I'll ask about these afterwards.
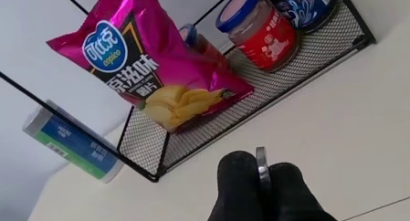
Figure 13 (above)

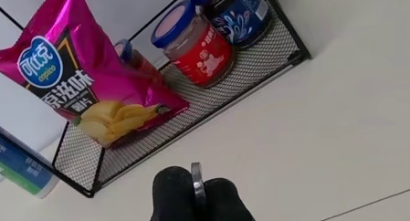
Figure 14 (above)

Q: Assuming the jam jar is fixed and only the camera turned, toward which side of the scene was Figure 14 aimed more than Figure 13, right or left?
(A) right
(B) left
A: A
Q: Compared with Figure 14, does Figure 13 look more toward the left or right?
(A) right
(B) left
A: B
